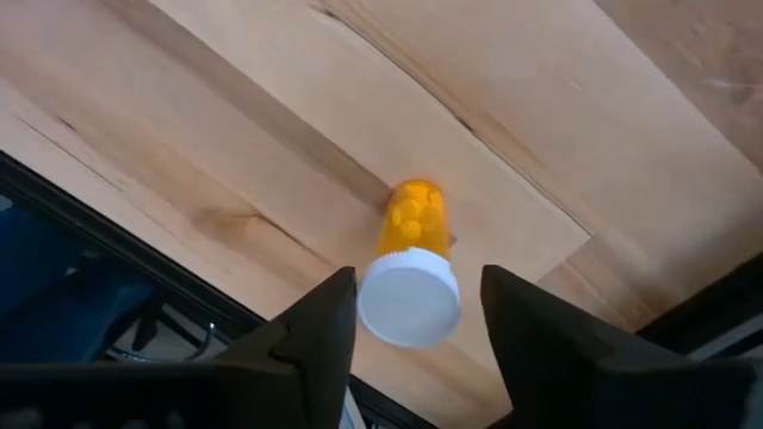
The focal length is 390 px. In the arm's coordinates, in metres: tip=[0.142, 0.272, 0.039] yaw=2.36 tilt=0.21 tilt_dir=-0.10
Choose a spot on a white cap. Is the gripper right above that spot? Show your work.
White cap: pixel (409, 310)
Spot straight below the gripper: (426, 280)
Offset right in the picture ~ -0.003 m
Offset up in the picture ~ 0.003 m
Picture right, in the arm's axes = (cos(yaw), sin(yaw)) = (cos(2.36), sin(2.36)) = (-0.710, 0.704)
Picture up, in the arm's axes = (-sin(yaw), cos(yaw)) = (-0.704, -0.710)
Move = offset right * picture right + offset up * picture up = -0.003 * (-0.710, 0.704) + 0.003 * (-0.704, -0.710) = (0.000, -0.004) m
Goal = tip + move = (0.142, 0.272) + (0.000, -0.004) = (0.142, 0.268) m
Length of the move = sqrt(0.000**2 + (-0.004)**2) = 0.004 m
Lined up (within 0.02 m)? 0.004 < 0.02, so yes
